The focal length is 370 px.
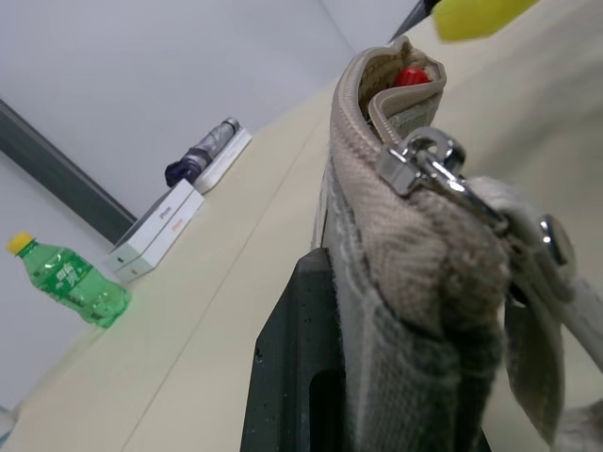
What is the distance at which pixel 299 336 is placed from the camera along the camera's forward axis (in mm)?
61

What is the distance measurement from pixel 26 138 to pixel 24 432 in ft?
1.99

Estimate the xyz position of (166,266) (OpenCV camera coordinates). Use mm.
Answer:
(-181, 52, 495)

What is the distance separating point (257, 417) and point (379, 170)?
0.05 meters

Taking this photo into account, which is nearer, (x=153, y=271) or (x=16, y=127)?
(x=153, y=271)

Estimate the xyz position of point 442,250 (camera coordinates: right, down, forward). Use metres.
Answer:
(0.021, 0.003, 0.055)

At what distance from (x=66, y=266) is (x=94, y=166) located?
1.671 ft

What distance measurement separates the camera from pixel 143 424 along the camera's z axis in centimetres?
25.4

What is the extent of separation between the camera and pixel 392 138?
7.7 cm

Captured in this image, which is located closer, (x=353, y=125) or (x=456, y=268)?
(x=456, y=268)

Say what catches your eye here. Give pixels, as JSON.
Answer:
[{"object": "shiny metal clasp", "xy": [421, 161]}]

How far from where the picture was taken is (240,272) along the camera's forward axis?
1.084 ft

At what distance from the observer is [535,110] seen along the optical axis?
214mm

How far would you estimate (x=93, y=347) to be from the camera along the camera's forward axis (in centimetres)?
44.8

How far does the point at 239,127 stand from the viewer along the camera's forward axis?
2.536 feet

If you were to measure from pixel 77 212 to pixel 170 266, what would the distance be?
475 millimetres

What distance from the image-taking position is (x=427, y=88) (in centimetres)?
12.3

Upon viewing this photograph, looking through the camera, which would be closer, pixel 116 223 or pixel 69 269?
pixel 69 269
